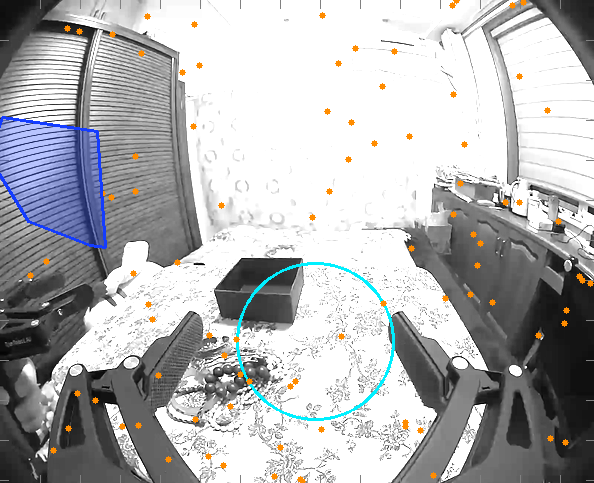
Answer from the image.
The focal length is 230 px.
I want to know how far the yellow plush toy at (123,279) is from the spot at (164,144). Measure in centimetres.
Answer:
Roughly 91.7 centimeters.
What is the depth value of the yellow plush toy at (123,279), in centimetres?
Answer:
Roughly 60.8 centimeters.
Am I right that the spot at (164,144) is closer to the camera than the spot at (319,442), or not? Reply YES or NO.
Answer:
NO.
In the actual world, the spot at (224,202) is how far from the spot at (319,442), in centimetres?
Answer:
Roughly 241.0 centimeters.
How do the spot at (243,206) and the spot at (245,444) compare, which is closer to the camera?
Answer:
The spot at (245,444).
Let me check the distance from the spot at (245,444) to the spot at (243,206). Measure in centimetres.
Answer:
Roughly 231.1 centimeters.
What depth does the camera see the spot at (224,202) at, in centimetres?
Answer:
Roughly 233.5 centimeters.
